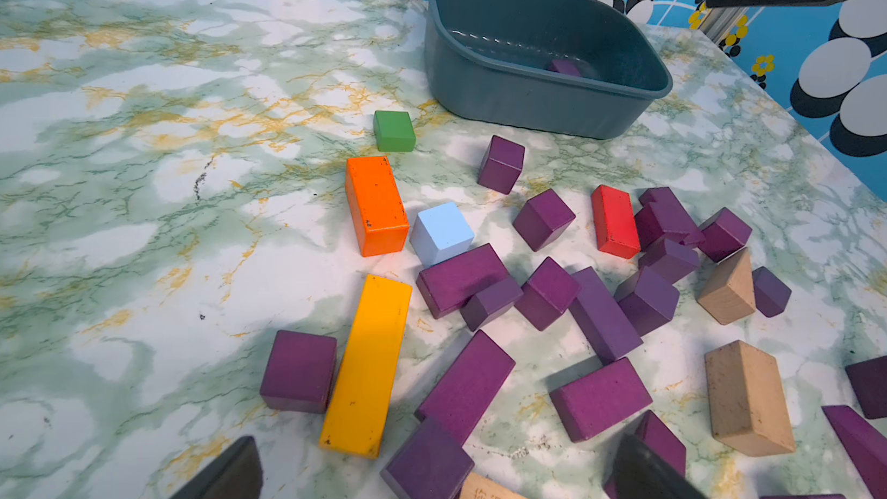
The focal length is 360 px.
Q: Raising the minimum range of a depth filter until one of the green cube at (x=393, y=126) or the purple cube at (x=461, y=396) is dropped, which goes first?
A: The purple cube
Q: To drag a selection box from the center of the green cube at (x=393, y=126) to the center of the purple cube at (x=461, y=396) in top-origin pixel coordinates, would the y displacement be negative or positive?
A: Positive
